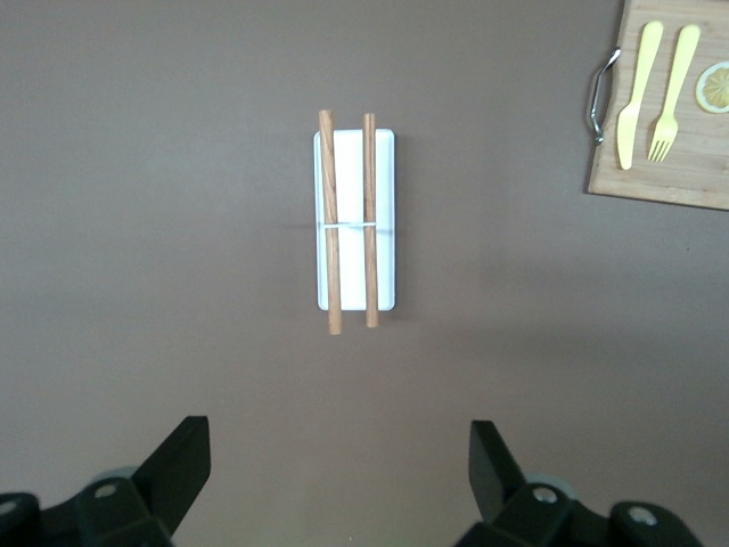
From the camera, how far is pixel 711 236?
0.58m

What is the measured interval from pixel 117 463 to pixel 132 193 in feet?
1.35

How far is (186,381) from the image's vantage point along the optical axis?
25.57 inches

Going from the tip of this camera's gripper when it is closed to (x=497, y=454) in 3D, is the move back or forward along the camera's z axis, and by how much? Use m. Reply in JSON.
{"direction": "back", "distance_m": 0.038}

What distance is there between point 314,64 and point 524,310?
0.43 meters

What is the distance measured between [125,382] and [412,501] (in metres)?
0.47

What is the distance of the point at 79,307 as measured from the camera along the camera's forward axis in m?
0.64

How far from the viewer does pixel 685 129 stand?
0.55 meters

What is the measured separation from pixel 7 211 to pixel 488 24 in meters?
0.71

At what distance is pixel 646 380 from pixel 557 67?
438 millimetres

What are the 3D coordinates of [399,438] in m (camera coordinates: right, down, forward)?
(0.045, 0.233, 0.643)

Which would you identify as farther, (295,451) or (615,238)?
(295,451)

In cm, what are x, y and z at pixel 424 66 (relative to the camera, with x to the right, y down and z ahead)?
(7.3, -27.4, 57.0)

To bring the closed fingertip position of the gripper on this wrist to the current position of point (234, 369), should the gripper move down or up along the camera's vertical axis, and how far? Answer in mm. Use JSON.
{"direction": "down", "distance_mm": 71}

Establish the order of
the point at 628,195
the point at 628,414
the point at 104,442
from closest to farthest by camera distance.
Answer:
the point at 628,195, the point at 628,414, the point at 104,442

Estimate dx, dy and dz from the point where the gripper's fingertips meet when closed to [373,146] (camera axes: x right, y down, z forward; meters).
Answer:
(0.016, -0.207, 0.321)

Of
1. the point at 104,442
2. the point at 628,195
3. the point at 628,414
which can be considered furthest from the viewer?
the point at 104,442

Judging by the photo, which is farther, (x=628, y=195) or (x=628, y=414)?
(x=628, y=414)

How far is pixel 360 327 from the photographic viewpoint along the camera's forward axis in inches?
24.54

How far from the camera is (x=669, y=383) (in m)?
0.61

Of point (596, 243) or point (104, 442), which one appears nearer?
point (596, 243)

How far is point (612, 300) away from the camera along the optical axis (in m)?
0.60

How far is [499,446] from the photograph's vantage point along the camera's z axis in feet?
0.42

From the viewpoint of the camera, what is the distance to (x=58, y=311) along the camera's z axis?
646 mm

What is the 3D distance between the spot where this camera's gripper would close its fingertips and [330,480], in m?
0.55

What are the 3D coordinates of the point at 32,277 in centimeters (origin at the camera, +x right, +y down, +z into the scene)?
(-49.2, -0.1, 64.0)

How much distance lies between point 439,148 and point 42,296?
609 millimetres
